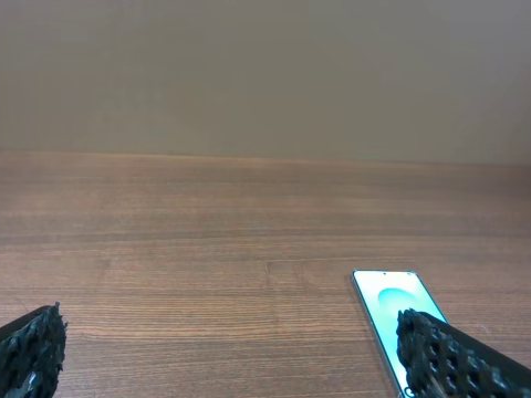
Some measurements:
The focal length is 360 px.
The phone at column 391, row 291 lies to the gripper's right.
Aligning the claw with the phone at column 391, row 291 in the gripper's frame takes 6.0 in right and 6.5 in down.
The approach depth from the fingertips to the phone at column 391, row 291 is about 8.2 in.
